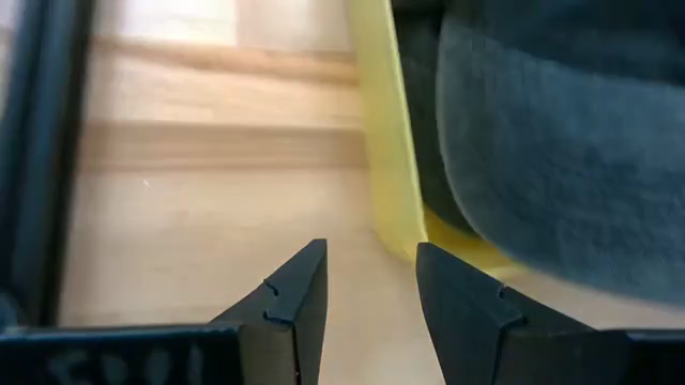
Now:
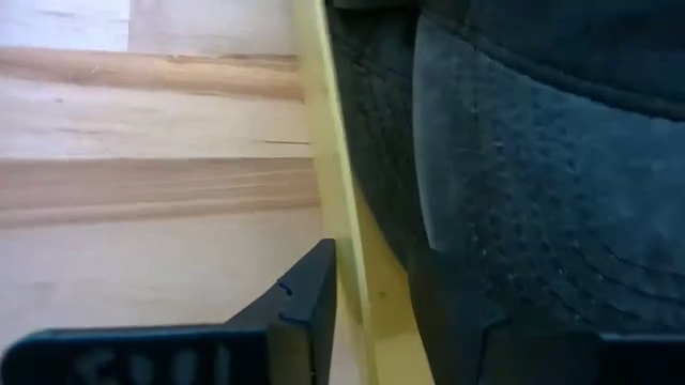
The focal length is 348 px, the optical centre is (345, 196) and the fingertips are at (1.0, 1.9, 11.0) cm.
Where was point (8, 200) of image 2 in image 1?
[152, 151]
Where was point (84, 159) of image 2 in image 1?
[203, 124]
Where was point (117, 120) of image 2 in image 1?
[227, 96]
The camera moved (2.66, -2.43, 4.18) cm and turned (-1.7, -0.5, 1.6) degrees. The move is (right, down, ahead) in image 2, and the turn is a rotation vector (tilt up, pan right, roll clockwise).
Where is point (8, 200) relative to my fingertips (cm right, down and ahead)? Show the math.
Match in image 1: (152, 151)
Lens distortion: small
Corrected for the turn = (152, 151) rotated by (1.7, 0.5, -1.6) degrees = (154, 146)
Disparity in x = 154 − 8 = 146 px
Pixels from centre = 154 − 345 = -191 px
Depth = (focal length × move right − pixels from centre × move ahead) / disparity = (348 × 2.66 − (-191) × 4.18) / 146 = (925.68 − (-798.38)) / 146 = 1724.06 / 146 = 11.8 cm
Right of the camera ≈ -11.6 cm
Down from the camera ≈ 0.1 cm
From the fingertips = (right, down, depth) − fingertips = (-11.6, 0.1, 11.8) − (1.0, 1.9, 11.0) = (-12.6, -1.8, 0.8) cm
Would closing now pinch that exact spot? no
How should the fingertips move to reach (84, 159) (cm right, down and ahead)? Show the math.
Match in image 1: (203, 124)
Lens distortion: small
Corrected for the turn = (203, 124) rotated by (1.7, 0.5, -1.6) degrees = (204, 117)
Disparity in x = 204 − 84 = 120 px
Pixels from centre = 204 − 345 = -141 px
Depth = (focal length × move right − pixels from centre × move ahead) / disparity = (348 × 2.66 − (-141) × 4.18) / 120 = (925.68 − (-589.38)) / 120 = 1515.06 / 120 = 12.6 cm
Right of the camera ≈ -9.6 cm
Down from the camera ≈ -1.3 cm
From the fingertips = (right, down, depth) − fingertips = (-9.6, -1.3, 12.6) − (1.0, 1.9, 11.0) = (-10.6, -3.2, 1.6) cm
Would closing now pinch that exact spot? no
